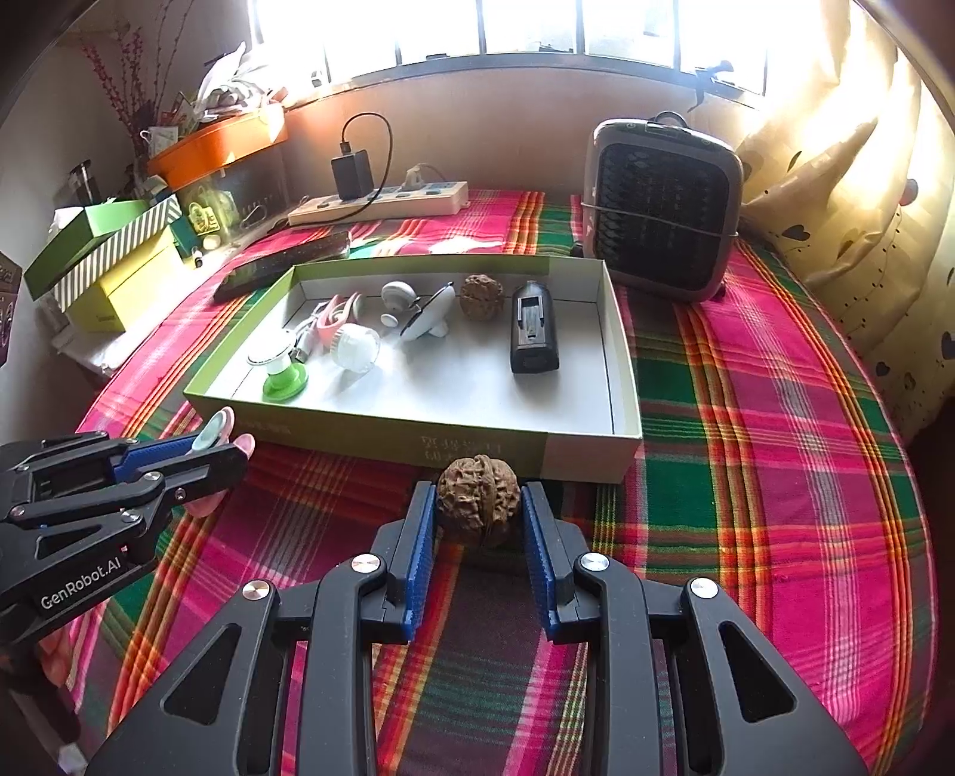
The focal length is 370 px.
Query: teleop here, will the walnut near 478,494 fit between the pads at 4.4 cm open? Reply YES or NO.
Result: YES.
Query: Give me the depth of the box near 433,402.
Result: Approx. 19.6 cm.
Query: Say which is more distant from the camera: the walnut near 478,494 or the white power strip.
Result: The white power strip.
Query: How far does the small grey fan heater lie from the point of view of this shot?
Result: Approx. 19.4 cm.
